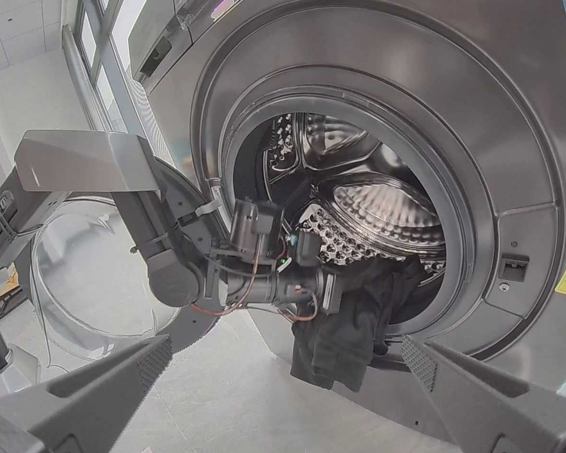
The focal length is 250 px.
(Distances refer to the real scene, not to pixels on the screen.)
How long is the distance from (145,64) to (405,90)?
14.63 inches

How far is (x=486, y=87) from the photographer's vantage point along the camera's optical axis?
10.5 cm

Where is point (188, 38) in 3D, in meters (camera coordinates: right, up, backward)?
(-0.107, 0.211, -0.226)

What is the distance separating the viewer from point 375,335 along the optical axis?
29.9 cm

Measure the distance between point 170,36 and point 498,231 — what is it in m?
0.388

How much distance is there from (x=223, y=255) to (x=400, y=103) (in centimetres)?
22.5

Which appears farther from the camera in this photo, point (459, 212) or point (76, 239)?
point (76, 239)

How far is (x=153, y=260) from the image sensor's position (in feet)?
0.767

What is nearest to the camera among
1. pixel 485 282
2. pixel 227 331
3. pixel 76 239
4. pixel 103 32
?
pixel 485 282

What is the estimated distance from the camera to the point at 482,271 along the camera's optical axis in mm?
169

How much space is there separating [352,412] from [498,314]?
0.459 meters

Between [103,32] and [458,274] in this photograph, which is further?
[103,32]

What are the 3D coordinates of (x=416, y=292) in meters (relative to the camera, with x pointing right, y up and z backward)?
(0.178, -0.091, -0.306)

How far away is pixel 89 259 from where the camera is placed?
1.167 feet

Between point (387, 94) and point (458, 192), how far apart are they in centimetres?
8.6

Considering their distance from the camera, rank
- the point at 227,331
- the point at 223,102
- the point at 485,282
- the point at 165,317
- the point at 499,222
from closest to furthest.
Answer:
the point at 499,222, the point at 485,282, the point at 223,102, the point at 165,317, the point at 227,331

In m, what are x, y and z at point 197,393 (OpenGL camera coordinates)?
(-0.247, -0.491, -0.626)

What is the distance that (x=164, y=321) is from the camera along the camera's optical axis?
426 millimetres

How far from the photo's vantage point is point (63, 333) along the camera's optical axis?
0.363 meters

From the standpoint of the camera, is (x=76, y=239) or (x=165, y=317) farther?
(x=165, y=317)

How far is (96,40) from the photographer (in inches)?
71.00

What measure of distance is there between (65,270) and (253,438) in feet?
1.776

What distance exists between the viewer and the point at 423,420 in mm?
341
